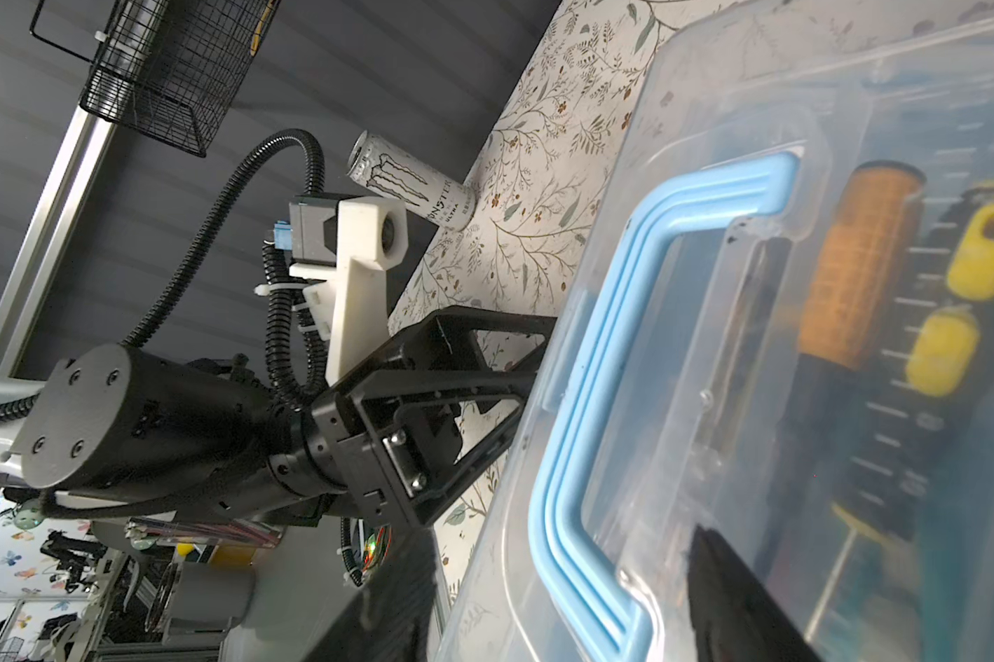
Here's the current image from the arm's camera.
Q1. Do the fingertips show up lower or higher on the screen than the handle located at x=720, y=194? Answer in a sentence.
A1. The fingertips are lower in the frame.

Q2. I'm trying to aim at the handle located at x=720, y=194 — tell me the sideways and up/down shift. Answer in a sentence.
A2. The end effector points straight at the handle located at x=720, y=194 after shifting 46 mm to the right and 50 mm up.

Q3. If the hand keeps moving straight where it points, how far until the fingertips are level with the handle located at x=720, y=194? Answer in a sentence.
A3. The approach depth from the fingertips to the handle located at x=720, y=194 is about 67 mm.

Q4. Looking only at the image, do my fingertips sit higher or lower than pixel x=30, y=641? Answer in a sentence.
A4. In the image, the fingertips appear higher than pixel x=30, y=641.

